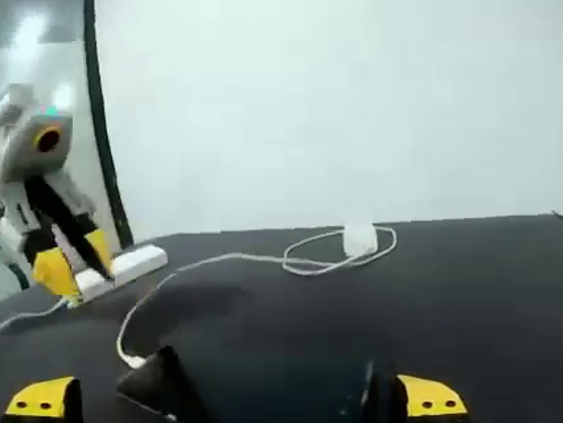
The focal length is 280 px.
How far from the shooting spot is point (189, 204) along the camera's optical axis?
777 mm

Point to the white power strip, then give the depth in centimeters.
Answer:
(131,261), 44.7 centimeters

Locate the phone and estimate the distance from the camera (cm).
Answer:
[255,405], 12.2 cm

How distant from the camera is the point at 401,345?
0.521 ft

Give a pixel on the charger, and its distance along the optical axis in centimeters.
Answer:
(358, 239), 35.0 centimeters

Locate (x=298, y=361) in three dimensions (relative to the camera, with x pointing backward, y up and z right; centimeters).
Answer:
(-15.8, -9.4, 1.3)

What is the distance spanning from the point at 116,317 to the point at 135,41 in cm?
91.0

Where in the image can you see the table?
[506, 319]

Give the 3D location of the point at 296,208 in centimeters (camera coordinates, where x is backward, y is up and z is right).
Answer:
(-59.5, 0.7, 3.2)

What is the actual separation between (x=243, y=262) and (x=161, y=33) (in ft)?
2.42

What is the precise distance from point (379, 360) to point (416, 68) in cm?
45.2

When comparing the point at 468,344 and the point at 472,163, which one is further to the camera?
the point at 472,163

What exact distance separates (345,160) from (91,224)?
0.43 m

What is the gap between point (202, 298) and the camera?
0.30 meters

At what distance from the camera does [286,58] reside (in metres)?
0.51

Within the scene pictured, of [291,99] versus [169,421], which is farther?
[291,99]

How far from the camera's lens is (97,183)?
37.59 inches

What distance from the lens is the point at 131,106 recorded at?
82.4 centimetres

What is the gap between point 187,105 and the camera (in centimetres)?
68.8

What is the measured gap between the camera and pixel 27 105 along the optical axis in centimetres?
15.4
